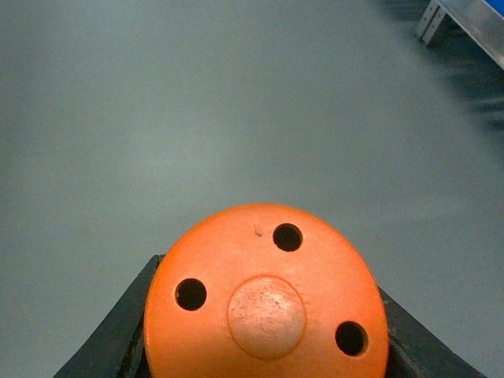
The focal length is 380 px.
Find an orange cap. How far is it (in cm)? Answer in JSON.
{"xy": [264, 308], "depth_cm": 6.8}
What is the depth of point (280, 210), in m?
0.076
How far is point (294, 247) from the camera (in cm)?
7.5
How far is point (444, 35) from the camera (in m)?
1.706
